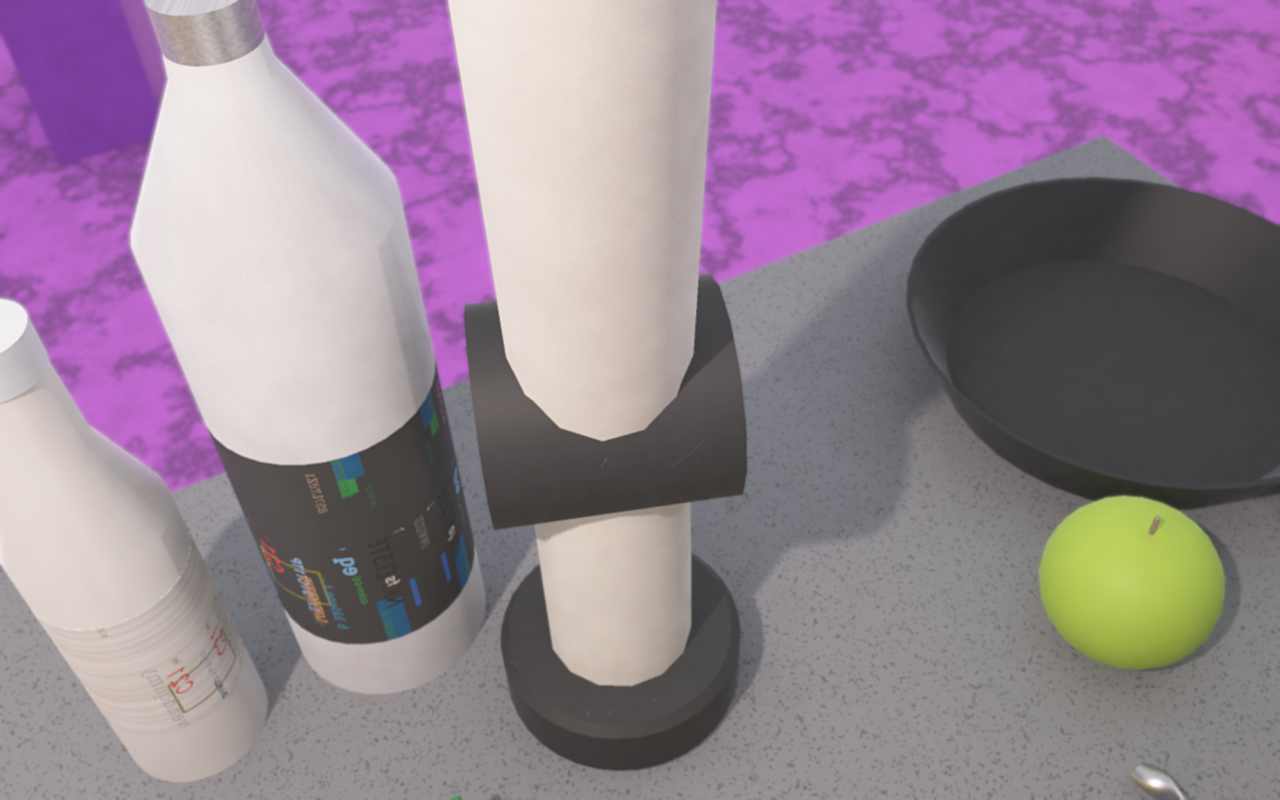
Of the bottle @ (117, 576) and the spot at pixel (1217, 688), the one nearer the lens is the bottle @ (117, 576).
The estimated depth of the spot at pixel (457, 30) from the camera is 27.0 cm.
The z-distance from the camera to the spot at pixel (1091, 96) is 252.6 cm.
Between the spot at pixel (597, 665) and the spot at pixel (532, 552), the more distant from the lens is the spot at pixel (532, 552).
Between the spot at pixel (762, 115) and the spot at pixel (513, 156), the lens is nearest to the spot at pixel (513, 156).
